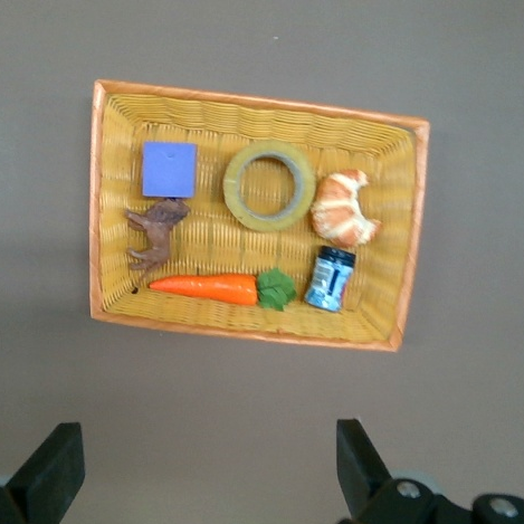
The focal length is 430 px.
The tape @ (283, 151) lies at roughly 530 mm from the camera.
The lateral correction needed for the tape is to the right.
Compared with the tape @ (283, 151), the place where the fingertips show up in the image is lower.
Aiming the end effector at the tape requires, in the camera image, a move up.
